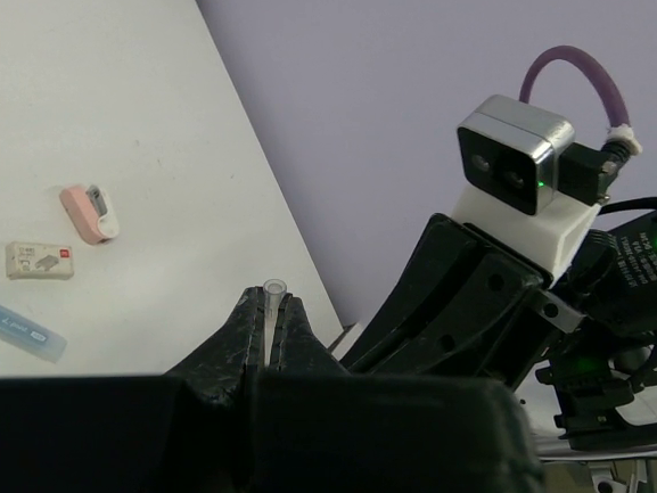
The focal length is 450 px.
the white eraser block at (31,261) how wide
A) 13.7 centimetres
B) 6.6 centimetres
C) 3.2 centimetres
C) 3.2 centimetres
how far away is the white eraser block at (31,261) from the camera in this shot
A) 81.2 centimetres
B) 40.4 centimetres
B) 40.4 centimetres
